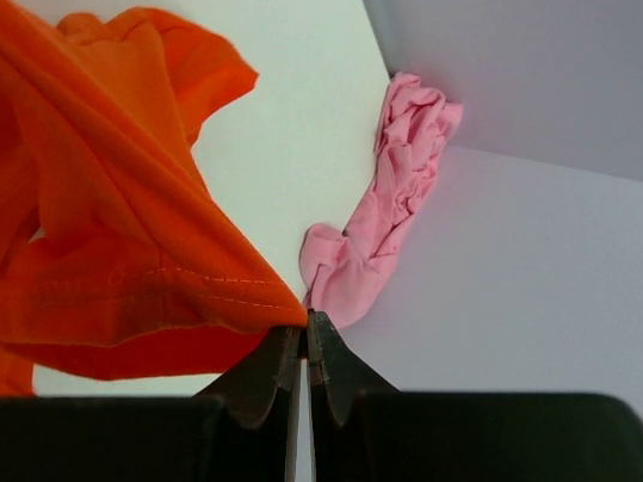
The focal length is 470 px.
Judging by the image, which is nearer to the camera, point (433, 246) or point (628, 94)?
point (628, 94)

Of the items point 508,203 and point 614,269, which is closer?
point 614,269

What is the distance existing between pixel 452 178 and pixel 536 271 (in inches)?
6.22

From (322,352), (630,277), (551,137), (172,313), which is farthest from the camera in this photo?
(551,137)

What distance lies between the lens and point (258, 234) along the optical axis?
42.0cm

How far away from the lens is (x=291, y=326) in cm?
12.2

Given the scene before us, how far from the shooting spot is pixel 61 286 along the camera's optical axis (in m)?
0.171

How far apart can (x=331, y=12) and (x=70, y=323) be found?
347mm

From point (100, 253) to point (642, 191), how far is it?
544mm

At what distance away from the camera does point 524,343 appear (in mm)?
479

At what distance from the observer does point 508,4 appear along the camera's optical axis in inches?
15.82

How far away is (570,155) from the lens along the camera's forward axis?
529mm

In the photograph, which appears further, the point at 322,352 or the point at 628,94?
the point at 628,94

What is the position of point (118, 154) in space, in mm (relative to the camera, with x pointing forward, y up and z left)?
(149, 28, 65)

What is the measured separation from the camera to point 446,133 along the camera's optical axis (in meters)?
0.569

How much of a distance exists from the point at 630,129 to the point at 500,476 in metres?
0.522

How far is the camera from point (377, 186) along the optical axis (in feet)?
1.813

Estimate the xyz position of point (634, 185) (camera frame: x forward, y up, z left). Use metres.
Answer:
(0.514, 0.059, -0.335)

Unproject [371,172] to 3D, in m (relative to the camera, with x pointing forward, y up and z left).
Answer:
(0.548, 0.079, -0.057)

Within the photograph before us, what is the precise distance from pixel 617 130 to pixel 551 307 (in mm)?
183

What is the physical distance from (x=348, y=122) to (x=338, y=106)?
0.027 metres

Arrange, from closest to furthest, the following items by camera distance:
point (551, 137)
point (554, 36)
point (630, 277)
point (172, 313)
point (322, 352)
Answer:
point (322, 352) < point (172, 313) < point (554, 36) < point (630, 277) < point (551, 137)

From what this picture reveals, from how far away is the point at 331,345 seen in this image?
0.346ft
